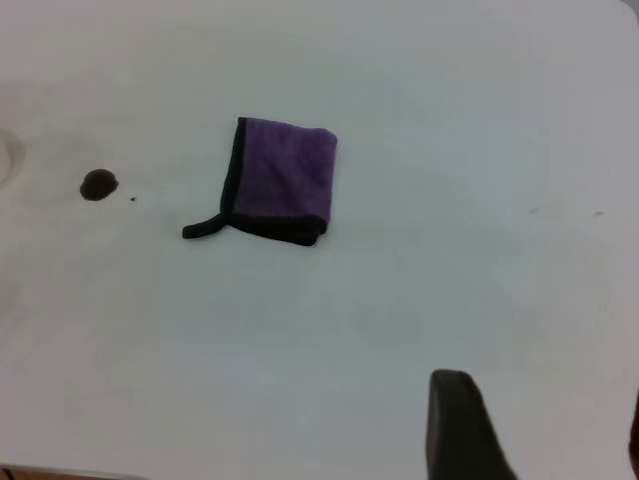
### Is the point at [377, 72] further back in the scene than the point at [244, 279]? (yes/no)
Yes

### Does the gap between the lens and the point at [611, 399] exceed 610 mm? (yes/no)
No

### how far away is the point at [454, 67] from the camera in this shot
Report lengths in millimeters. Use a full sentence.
The depth at the point at [454, 67] is 641 mm.

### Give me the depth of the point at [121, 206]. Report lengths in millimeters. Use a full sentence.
The camera sees the point at [121, 206] at a depth of 570 mm.

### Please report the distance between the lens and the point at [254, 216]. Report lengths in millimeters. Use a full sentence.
From where the picture was taken, the point at [254, 216] is about 556 mm away.

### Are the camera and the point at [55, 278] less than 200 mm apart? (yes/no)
No

